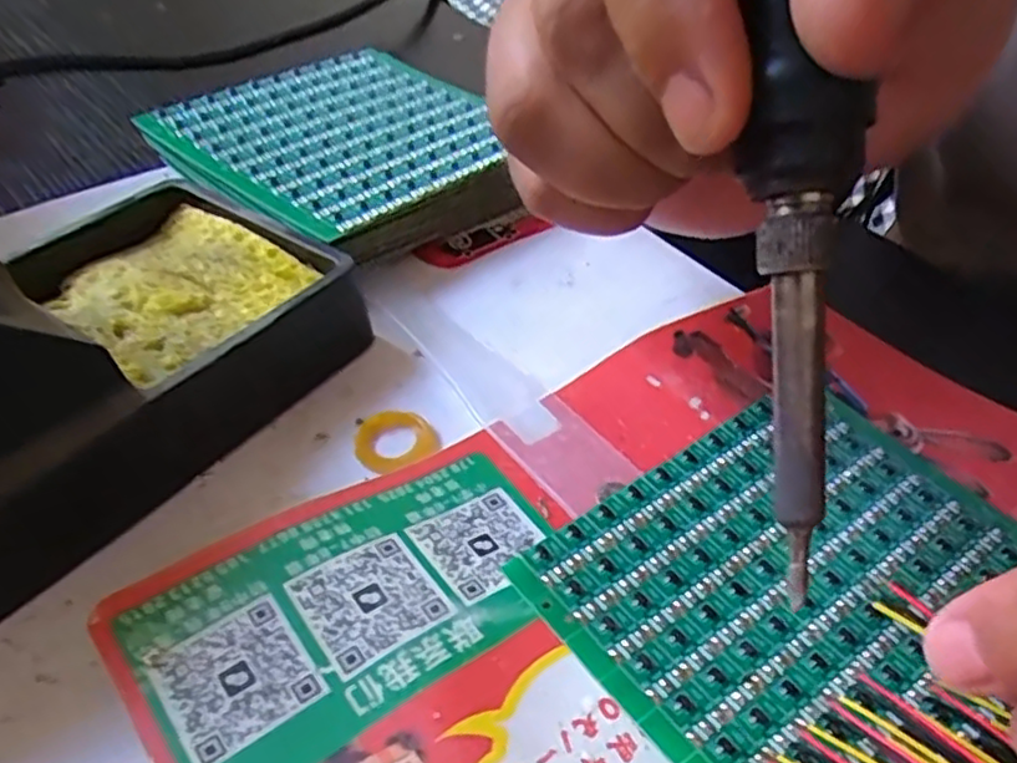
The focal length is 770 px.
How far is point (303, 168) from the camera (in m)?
0.241
